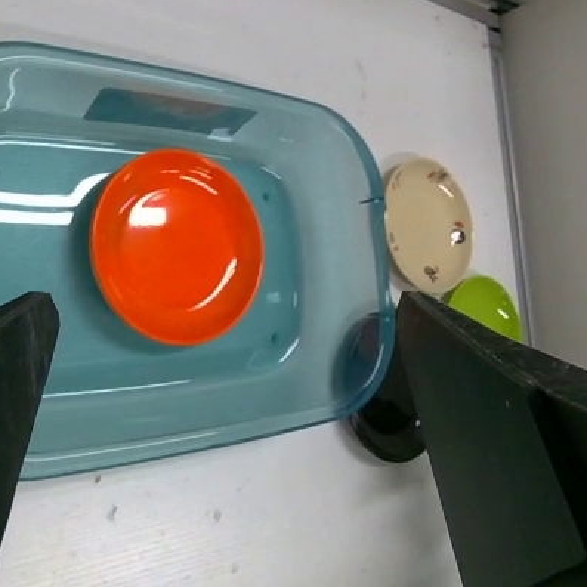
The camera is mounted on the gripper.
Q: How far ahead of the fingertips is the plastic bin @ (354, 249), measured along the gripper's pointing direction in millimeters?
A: About 232 mm, forward only.
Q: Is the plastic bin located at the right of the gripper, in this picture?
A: Yep
